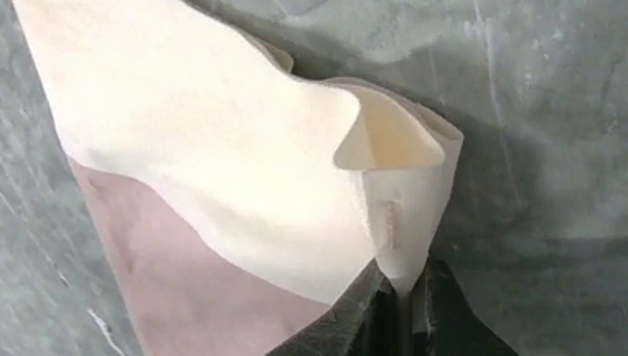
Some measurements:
(1) Camera-to-point column 327, row 25 range? Tell me briefly.
Solution: Depth: 13.4 centimeters.
(2) What's the range from the camera to point column 536, row 71? Tell me briefly.
Solution: 10.6 centimeters from the camera.
(3) Need to know if point column 576, row 216 is further from the camera than point column 40, row 91. Return a boolean.
Solution: false
(4) Estimate depth: point column 604, row 140. Tell me briefly.
Solution: About 10.4 centimeters from the camera.
(5) distance point column 327, row 25 and point column 2, row 55
Tell me briefly.
Solution: Somewhere around 15.9 centimeters.
(6) What distance separates point column 2, row 55 from the camera? Answer in a sentence.
Solution: I'd estimate 25.4 centimeters.
(7) Could you estimate how far point column 566, row 53 is from the camera? Answer in a sentence.
Solution: The depth is 10.0 centimeters.
